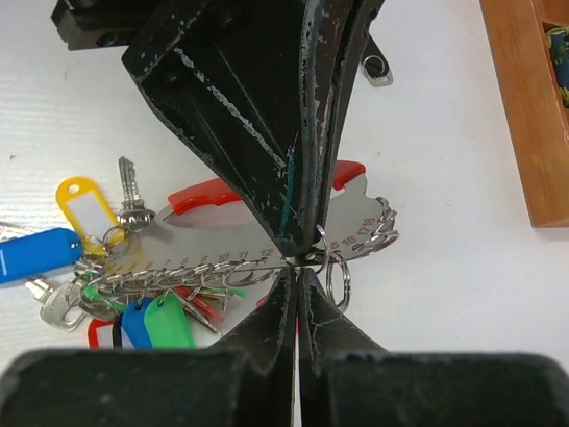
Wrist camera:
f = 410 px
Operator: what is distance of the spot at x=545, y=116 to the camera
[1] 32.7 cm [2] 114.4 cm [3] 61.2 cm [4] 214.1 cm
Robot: 1
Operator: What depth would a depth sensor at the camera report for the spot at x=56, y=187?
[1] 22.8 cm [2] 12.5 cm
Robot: 1
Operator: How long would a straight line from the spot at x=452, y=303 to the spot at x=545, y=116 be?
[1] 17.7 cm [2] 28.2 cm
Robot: 1
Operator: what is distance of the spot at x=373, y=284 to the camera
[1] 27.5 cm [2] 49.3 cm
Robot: 1
